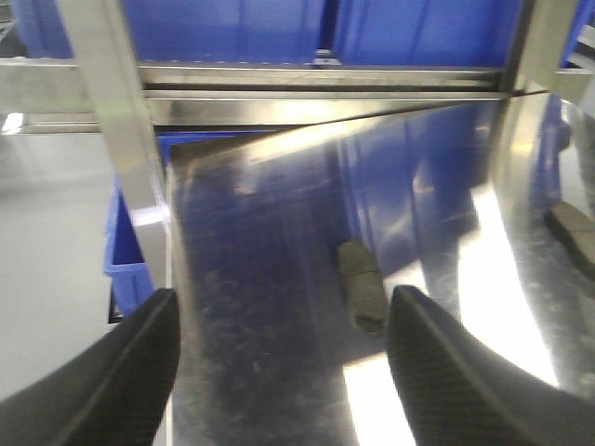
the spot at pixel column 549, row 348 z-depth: 37 cm
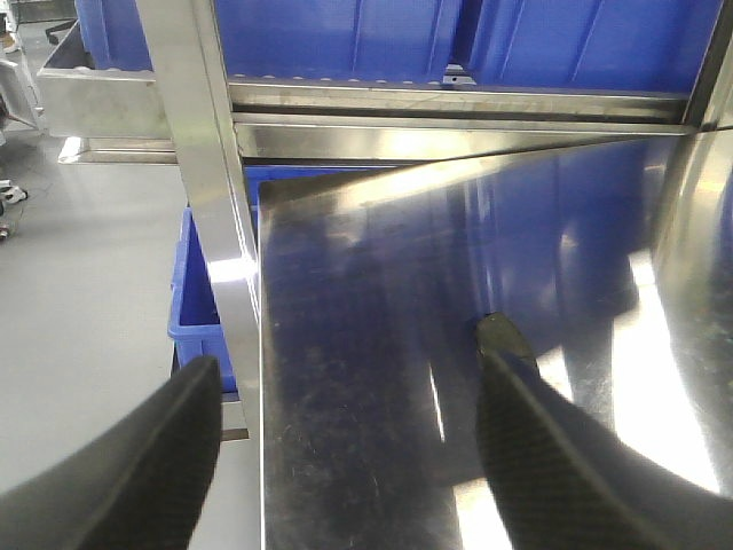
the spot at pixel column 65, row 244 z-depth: 184 cm
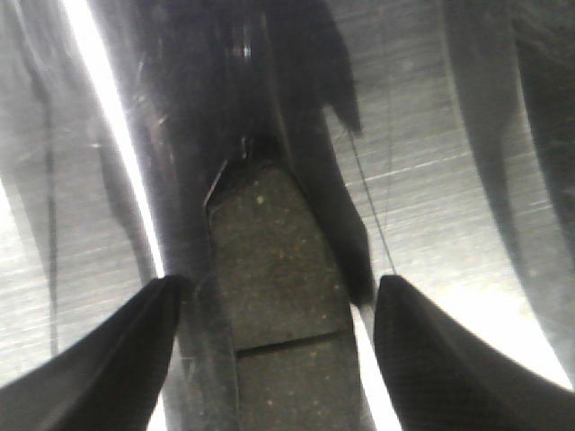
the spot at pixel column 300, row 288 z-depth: 12 cm
